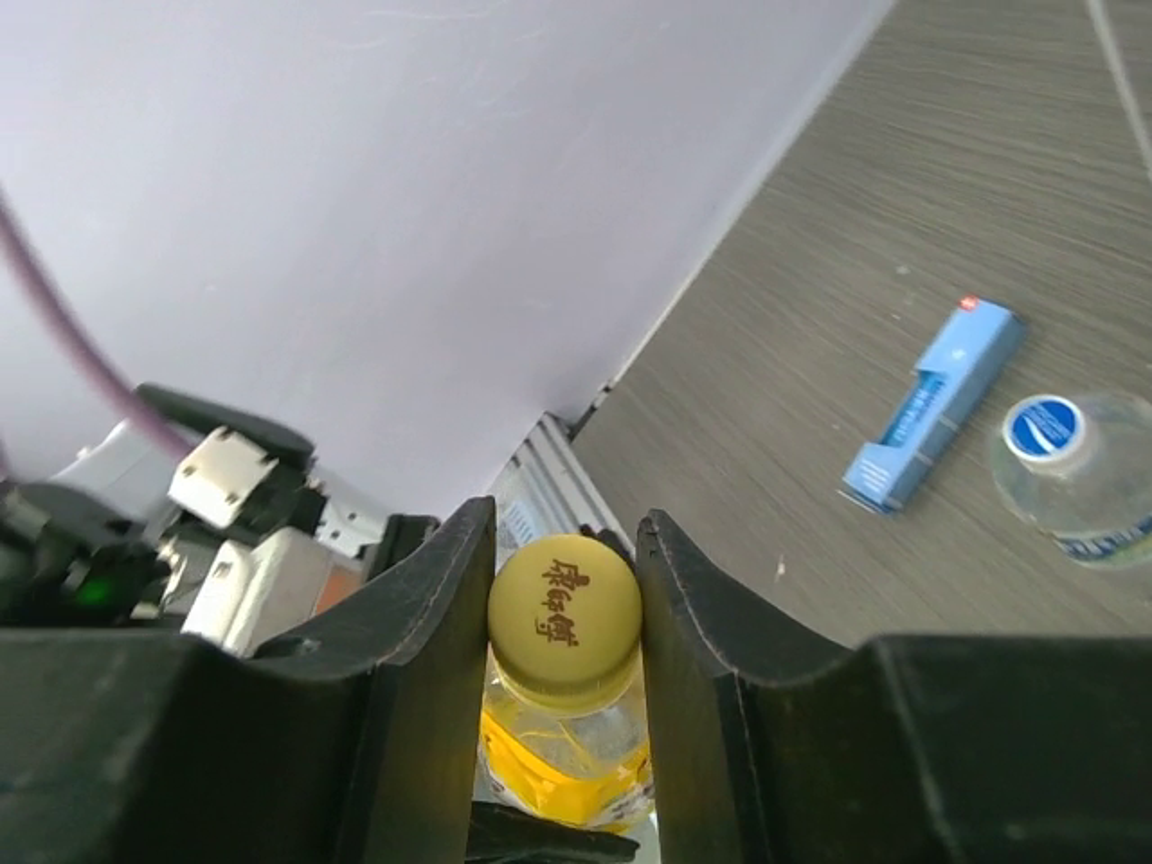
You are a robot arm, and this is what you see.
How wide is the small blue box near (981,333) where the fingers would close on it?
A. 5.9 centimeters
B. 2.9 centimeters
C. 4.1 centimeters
C. 4.1 centimeters
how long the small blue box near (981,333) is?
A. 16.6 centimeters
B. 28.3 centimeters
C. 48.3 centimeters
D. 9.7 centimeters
A. 16.6 centimeters
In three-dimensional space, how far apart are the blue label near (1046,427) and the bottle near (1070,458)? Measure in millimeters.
15 millimeters.
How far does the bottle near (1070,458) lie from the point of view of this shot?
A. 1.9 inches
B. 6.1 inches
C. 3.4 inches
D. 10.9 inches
D. 10.9 inches
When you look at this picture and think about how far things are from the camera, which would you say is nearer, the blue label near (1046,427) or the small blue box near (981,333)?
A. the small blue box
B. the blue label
B. the blue label
